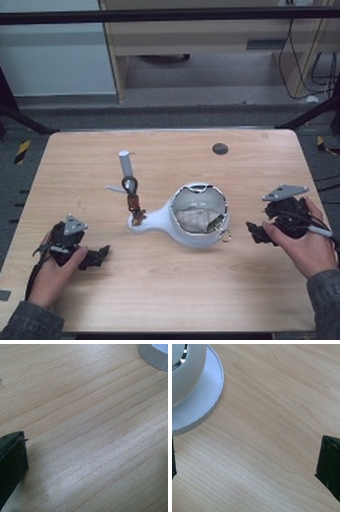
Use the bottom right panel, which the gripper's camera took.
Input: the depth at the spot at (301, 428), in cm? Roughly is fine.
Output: About 24 centimetres.
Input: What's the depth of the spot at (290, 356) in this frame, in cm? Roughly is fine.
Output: About 29 centimetres.
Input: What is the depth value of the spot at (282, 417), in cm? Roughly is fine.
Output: About 24 centimetres.
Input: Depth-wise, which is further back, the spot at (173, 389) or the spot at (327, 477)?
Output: The spot at (173, 389).
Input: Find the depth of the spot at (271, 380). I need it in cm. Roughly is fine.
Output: About 26 centimetres.
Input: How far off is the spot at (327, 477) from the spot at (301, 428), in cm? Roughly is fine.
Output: About 15 centimetres.
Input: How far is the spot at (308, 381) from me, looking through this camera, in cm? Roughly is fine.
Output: About 28 centimetres.
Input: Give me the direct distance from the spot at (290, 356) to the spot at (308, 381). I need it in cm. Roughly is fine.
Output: About 5 centimetres.
